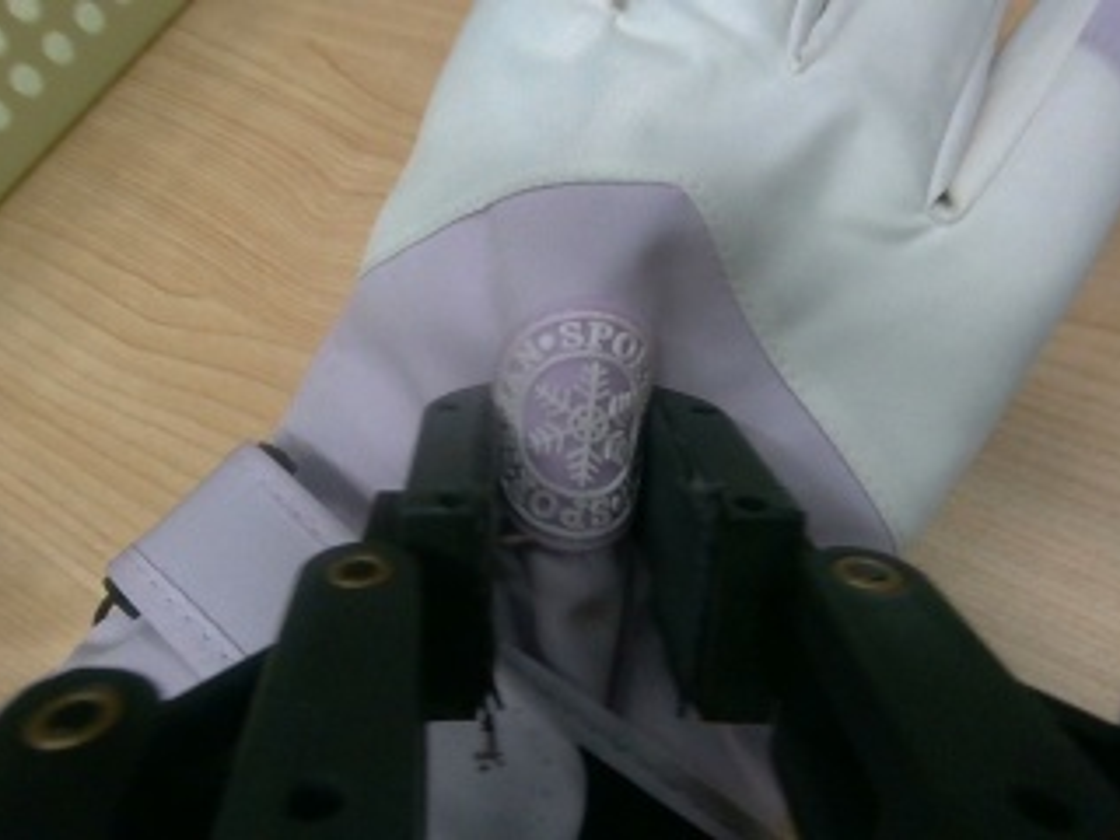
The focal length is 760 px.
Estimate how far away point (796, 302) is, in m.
0.101
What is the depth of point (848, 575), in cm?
7.0
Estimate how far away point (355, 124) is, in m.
0.231
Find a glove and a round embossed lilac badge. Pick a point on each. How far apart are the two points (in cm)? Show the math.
Glove: pixel (789, 194), depth ~ 10.0 cm
Round embossed lilac badge: pixel (572, 386), depth ~ 9.1 cm
Offset across the image ~ 3.9 cm
Depth offset = 10.0 - 9.1 = 0.9 cm
Distance = sqrt(offset across the image**2 + depth offset**2) = sqrt(3.9**2 + 0.9**2) = 4.0 cm
